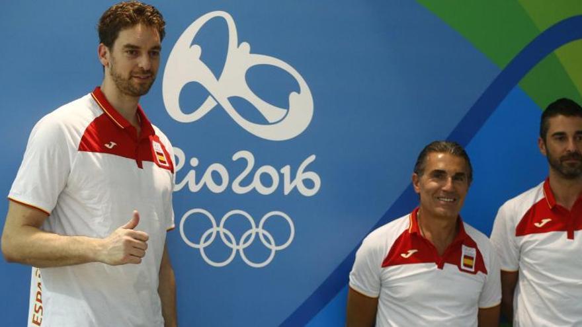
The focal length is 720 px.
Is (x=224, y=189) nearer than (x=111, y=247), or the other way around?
(x=111, y=247)

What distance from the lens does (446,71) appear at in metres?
3.53

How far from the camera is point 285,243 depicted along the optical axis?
11.5ft

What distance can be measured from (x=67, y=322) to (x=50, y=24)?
63.1 inches

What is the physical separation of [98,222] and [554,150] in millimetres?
2081

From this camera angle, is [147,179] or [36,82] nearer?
[147,179]

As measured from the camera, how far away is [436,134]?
353 cm

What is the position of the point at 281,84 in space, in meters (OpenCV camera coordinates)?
(-0.05, -0.39, 3.50)

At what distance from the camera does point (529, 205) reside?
337cm

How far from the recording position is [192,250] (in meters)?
3.47

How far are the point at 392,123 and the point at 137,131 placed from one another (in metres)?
1.34

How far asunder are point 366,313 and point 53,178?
61.6 inches

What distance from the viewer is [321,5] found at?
3502 millimetres

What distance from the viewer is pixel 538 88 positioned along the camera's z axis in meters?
3.57

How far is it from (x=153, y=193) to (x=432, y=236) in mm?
1298

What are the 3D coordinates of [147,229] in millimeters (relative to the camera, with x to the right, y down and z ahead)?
(-528, 244, 2645)

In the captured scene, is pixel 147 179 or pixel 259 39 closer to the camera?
pixel 147 179

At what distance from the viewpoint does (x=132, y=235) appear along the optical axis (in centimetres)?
226

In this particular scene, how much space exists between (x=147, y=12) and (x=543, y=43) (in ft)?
6.63

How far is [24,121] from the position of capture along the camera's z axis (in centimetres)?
345

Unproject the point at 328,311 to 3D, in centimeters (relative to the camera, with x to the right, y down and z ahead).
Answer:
(18, 72, 350)
